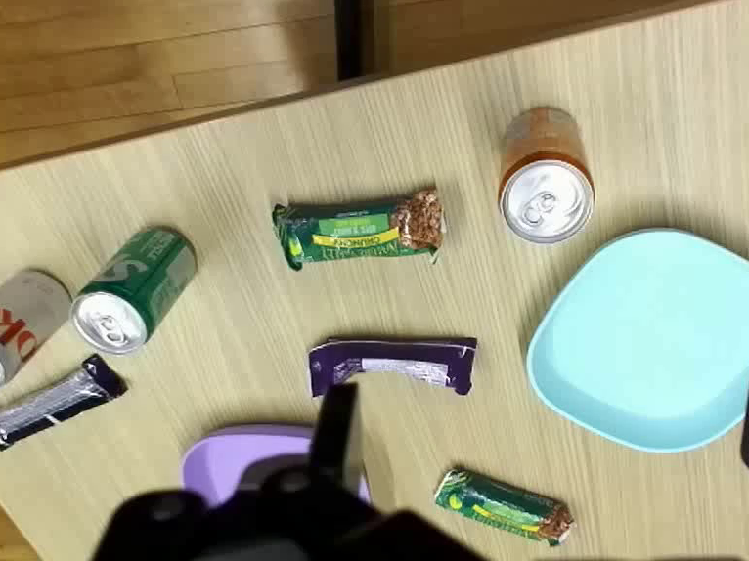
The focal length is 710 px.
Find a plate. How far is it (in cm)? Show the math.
Location: (671, 323)
Endpoints: (605, 436), (728, 251)
Span in the image = √((728 - 605)² + (436 - 251)²) = 222 px
True span ≈ 18.1 cm
Distance from the camera = focal length × true span / span in the image = 710 × 18.1 / 222 = 57.9 cm
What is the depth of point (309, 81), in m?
1.215
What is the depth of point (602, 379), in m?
0.607
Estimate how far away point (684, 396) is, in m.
0.607
